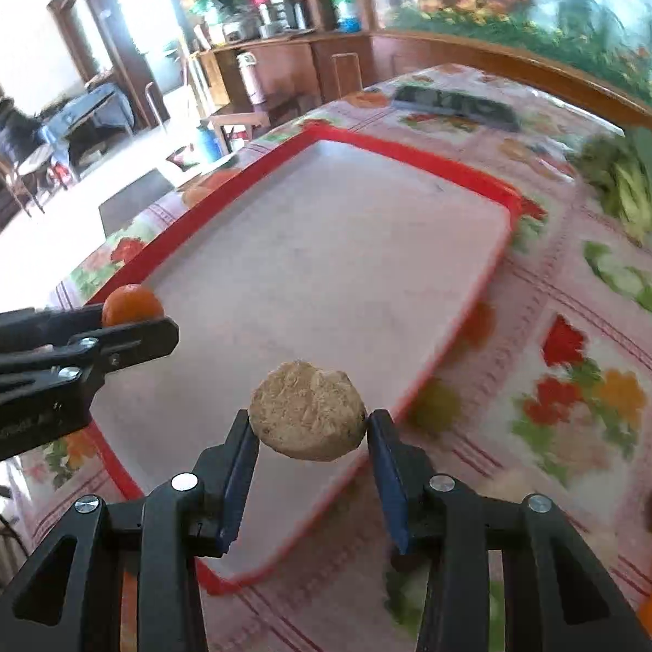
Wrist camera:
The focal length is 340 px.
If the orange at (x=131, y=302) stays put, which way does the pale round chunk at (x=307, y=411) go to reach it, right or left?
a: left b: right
a: left

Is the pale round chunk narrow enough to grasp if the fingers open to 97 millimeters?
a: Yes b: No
a: Yes

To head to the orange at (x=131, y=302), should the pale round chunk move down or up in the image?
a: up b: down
a: up

